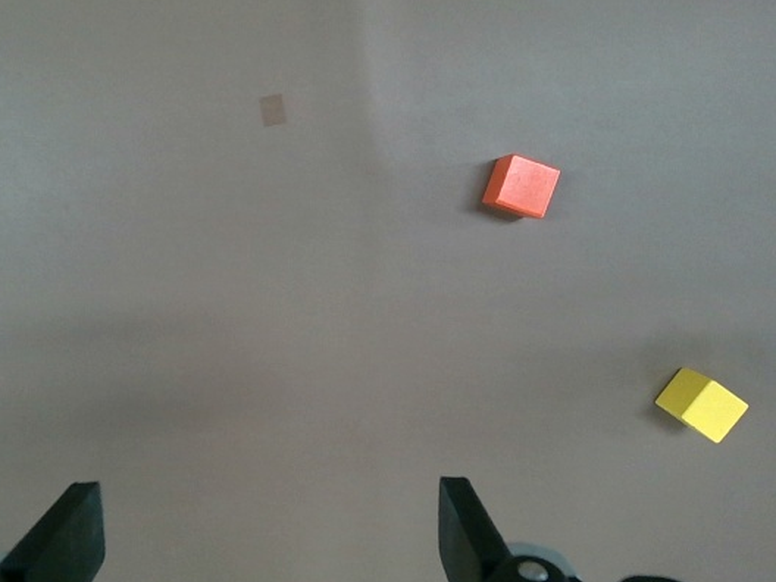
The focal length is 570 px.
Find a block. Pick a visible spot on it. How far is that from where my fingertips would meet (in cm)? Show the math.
Where the fingertips would meet: at (274, 490), depth ≈ 16.4 cm
Block: at (692, 397), depth ≈ 56.6 cm
Ahead = object depth - fingertip depth = 56.6 - 16.4 = 40.2 cm
Right of the fingertips ≈ 39.4 cm
Down from the fingertips ≈ 6.0 cm
Straight-line distance = √(ahead² + right² + down²) = √(40.2² + 39.4² + 6.0²) = 56.6 cm
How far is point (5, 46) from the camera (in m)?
0.57
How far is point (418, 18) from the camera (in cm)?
56.3
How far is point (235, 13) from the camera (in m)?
0.56
